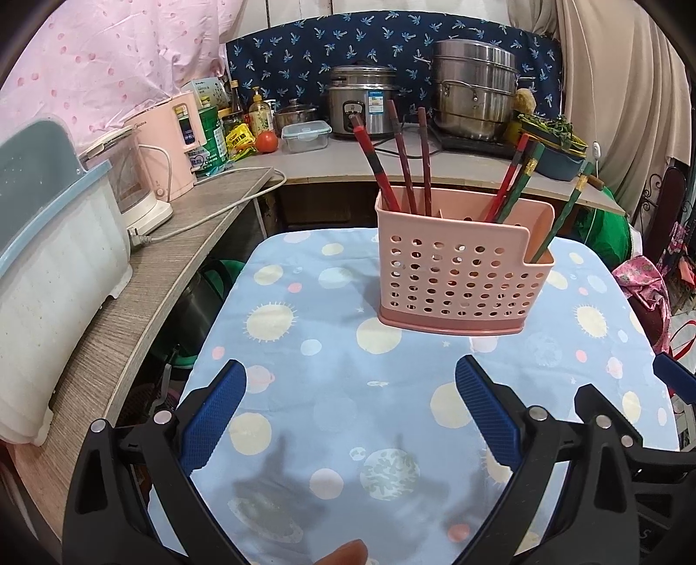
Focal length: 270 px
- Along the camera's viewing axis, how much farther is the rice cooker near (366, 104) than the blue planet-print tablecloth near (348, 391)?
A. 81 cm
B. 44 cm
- B. 44 cm
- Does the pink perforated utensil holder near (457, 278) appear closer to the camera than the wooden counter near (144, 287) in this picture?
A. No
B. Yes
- B. Yes
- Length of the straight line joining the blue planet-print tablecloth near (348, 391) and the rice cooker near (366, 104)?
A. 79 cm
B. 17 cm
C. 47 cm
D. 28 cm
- A. 79 cm
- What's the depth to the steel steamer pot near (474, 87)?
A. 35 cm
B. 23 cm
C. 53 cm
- C. 53 cm
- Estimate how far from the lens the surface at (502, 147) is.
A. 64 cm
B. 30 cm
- A. 64 cm
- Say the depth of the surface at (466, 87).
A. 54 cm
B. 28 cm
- A. 54 cm
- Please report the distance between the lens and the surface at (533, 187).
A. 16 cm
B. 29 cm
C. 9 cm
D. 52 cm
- D. 52 cm
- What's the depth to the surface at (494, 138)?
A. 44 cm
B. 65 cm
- B. 65 cm
